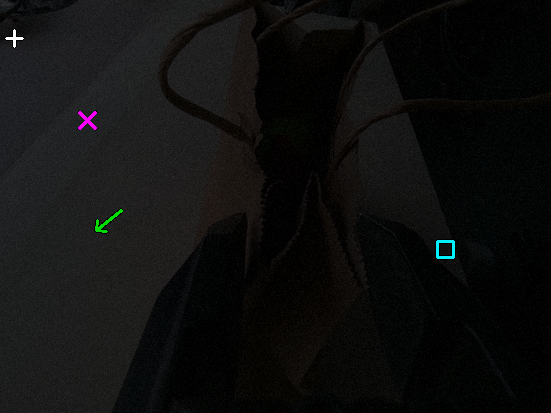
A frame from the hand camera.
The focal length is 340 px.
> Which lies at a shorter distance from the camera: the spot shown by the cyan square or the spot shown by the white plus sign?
The spot shown by the cyan square is closest.
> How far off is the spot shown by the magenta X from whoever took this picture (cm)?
That's 30 cm.
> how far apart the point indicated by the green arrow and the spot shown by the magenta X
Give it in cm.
Somewhere around 13 cm.
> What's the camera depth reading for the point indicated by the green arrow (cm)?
The camera is 23 cm from the point indicated by the green arrow.
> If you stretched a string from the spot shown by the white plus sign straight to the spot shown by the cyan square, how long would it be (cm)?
Around 51 cm.
